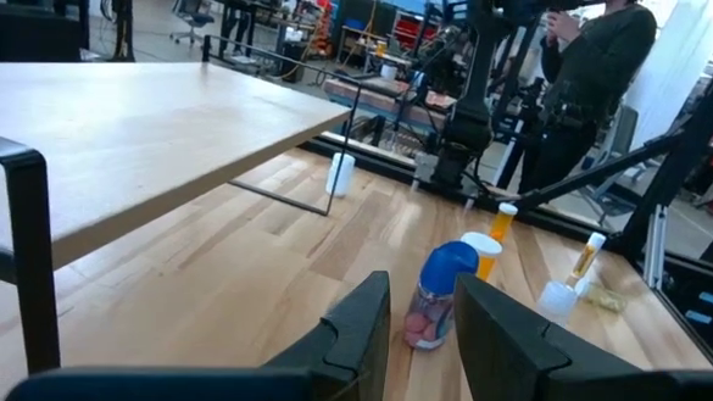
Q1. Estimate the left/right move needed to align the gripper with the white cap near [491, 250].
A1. Probably 96 millimeters to the right.

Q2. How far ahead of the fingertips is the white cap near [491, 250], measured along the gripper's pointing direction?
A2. Approx. 295 millimeters.

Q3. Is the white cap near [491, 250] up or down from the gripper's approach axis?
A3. Shift down.

